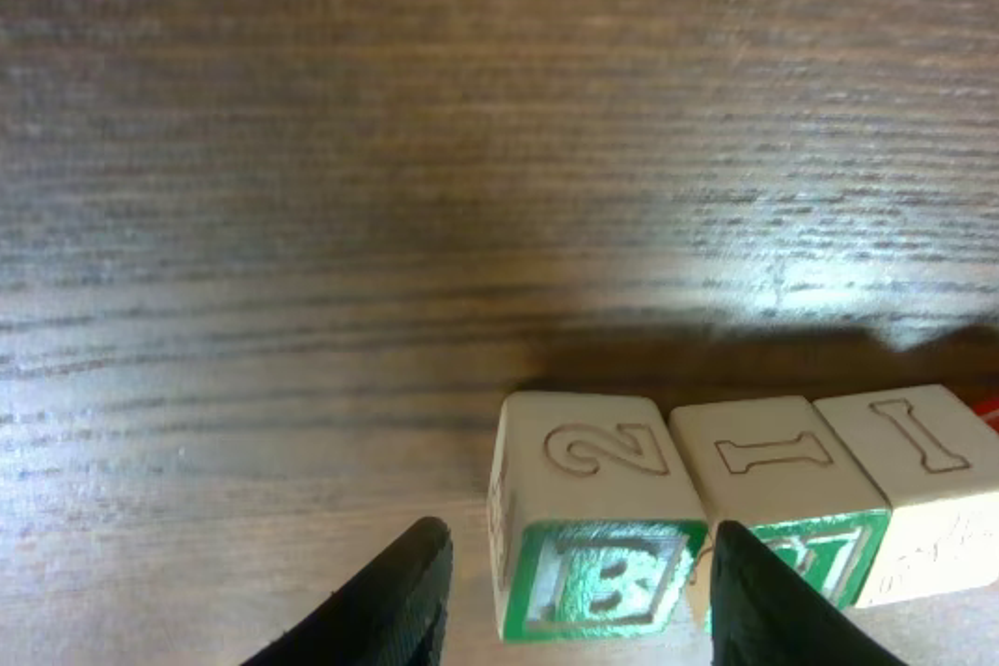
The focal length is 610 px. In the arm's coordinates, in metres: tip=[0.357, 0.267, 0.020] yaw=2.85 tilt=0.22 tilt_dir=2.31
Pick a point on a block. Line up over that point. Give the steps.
Block: pixel (960, 487)
Where the gripper would land: (574, 550)
Offset right in the picture ≈ 0.068 m
Offset up in the picture ≈ 0.002 m
Picture right, in the arm's axes = (cos(yaw), sin(yaw)) = (cos(2.85), sin(2.85)) = (-0.958, 0.287)
Picture up, in the arm's axes = (-sin(yaw), cos(yaw)) = (-0.287, -0.958)
Move = offset right · picture right + offset up · picture up = 0.068 · (-0.958, 0.287) + 0.002 · (-0.287, -0.958) = (-0.066, 0.018) m
Goal = tip + move = (0.357, 0.267) + (-0.066, 0.018) = (0.291, 0.285) m
Length of the move = √((-0.066)² + 0.018²) = 0.068 m
Already lined up (within 0.02 m)? 0.068 ≥ 0.02, so no
